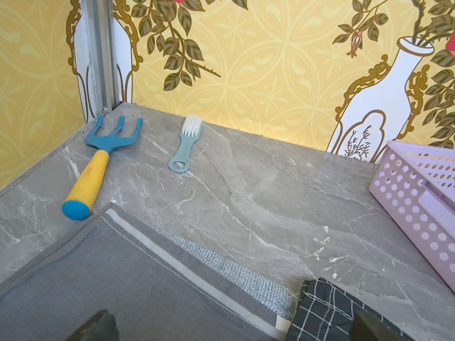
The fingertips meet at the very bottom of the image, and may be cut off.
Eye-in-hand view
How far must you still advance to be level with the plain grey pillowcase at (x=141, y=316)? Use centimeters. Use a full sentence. Counting only the direction the gripper points, the plain grey pillowcase at (x=141, y=316) is ahead of the jaw tips by 7.1 centimeters.
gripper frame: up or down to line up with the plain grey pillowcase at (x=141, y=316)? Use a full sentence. In the end effector's frame, the vertical direction toward the plain grey pillowcase at (x=141, y=316) is down.
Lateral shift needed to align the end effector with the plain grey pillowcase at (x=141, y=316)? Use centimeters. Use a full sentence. Centering the tool tip on the plain grey pillowcase at (x=141, y=316) calls for a sideways translation of 7.1 centimeters to the left.
